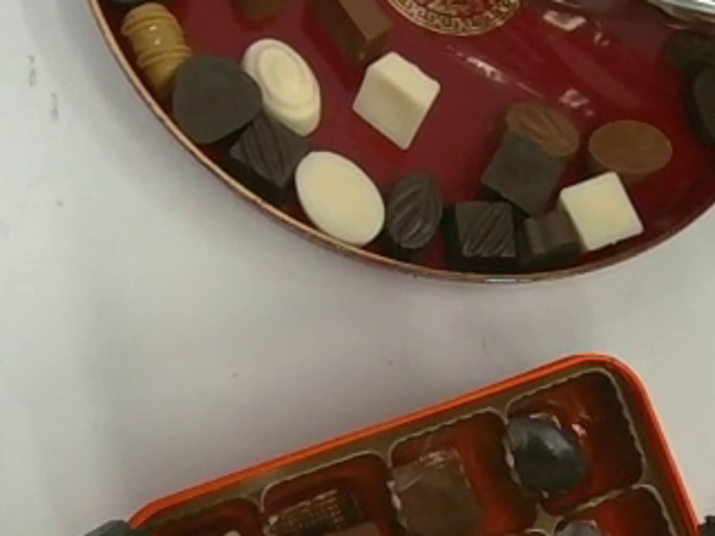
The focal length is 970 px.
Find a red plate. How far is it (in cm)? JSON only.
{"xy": [510, 54], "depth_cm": 40.7}
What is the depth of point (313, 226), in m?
0.360
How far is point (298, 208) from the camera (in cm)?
36.2
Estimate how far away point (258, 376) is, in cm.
35.6
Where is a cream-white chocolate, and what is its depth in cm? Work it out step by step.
Location: (398, 88)
Endpoints: (364, 77), (424, 117)
Span in the image = √((424 − 364)² + (117 − 77)²) = 72 px
True span ≈ 2.7 cm
Depth = focal length × true span ÷ span in the image = 970 × 2.7 ÷ 72 = 36.4 cm
